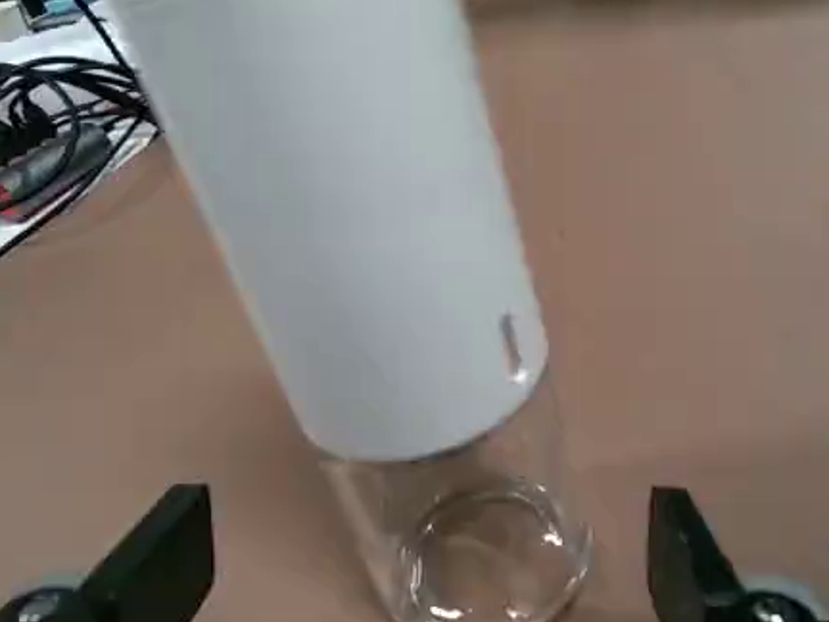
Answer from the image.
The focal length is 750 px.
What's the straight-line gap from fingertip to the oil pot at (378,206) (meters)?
0.066 meters.
